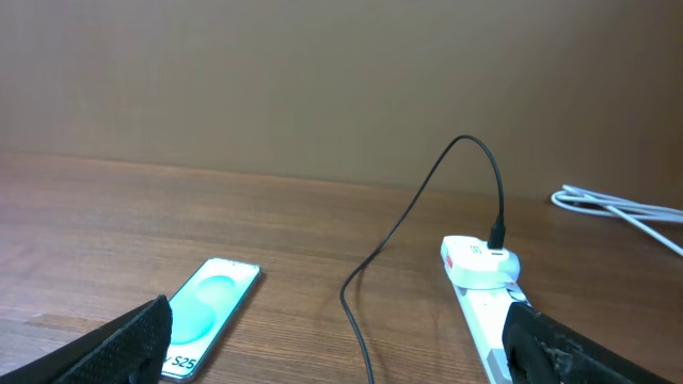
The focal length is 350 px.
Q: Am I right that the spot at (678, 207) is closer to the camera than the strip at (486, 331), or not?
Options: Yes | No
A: No
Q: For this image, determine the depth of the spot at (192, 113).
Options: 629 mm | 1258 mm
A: 629 mm
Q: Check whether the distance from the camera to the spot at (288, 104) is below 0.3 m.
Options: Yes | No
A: No
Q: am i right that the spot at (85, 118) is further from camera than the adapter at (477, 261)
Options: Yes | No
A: Yes
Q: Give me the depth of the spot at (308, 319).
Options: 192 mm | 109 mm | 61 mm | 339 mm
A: 339 mm
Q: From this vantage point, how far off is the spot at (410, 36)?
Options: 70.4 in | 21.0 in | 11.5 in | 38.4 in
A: 21.0 in
